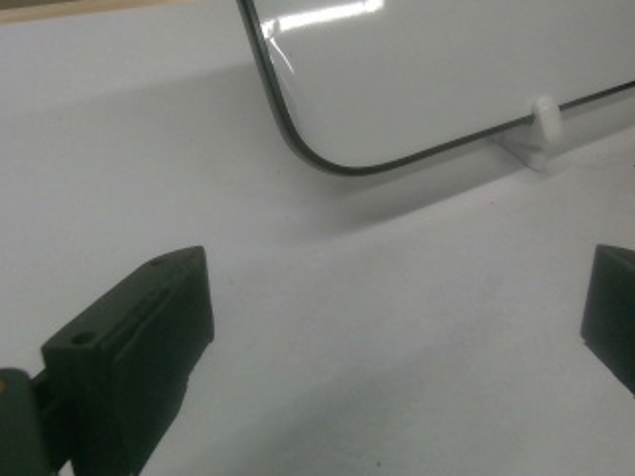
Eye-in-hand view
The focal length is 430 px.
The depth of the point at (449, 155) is 22.1 centimetres.
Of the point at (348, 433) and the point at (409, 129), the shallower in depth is the point at (348, 433).
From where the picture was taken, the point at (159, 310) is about 7.4 centimetres away.
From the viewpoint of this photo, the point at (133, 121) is 25.0 centimetres away.
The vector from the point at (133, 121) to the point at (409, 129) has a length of 16.0 centimetres.
